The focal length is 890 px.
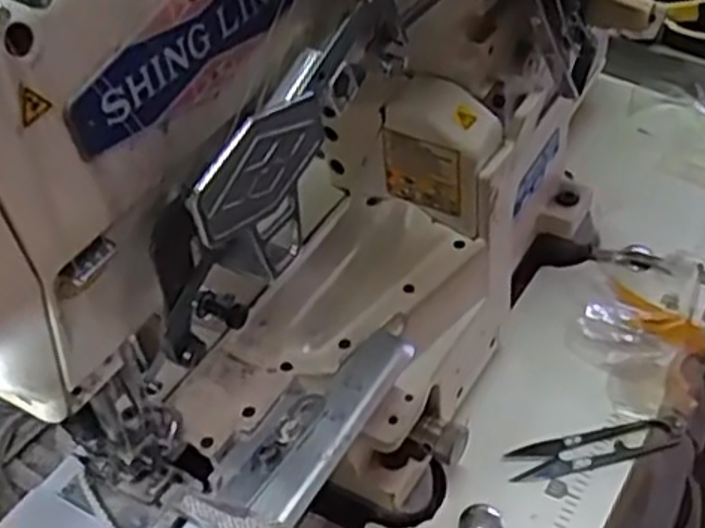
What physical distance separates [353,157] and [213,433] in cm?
16.1

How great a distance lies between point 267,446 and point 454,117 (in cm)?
17.4

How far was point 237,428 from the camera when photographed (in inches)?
15.24

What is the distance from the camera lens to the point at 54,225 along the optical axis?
24.3cm

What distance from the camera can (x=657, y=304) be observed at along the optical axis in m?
0.562

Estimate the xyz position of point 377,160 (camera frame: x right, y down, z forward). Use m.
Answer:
(0.013, -0.052, 0.454)

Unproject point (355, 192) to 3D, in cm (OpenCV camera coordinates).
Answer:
(0.2, -3.8, 47.3)

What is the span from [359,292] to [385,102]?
0.301 ft

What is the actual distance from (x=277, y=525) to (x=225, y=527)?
0.020 m

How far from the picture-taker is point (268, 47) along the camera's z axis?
295 mm

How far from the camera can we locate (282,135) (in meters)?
0.269

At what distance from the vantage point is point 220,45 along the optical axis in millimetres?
273

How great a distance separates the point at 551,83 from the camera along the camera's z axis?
0.489 metres

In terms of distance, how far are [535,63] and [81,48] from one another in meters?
0.303

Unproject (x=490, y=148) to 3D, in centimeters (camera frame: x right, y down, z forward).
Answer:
(6.6, -5.5, 42.2)

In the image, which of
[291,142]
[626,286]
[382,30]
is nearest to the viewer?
[291,142]

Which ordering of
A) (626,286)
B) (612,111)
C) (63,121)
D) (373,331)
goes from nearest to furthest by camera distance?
(63,121)
(373,331)
(626,286)
(612,111)

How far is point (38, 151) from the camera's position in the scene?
230mm

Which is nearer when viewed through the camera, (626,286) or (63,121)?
(63,121)

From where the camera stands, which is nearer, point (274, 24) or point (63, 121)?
point (63, 121)

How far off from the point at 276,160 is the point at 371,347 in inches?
6.04

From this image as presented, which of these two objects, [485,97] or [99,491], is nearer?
[99,491]

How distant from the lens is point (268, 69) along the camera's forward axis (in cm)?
29.9
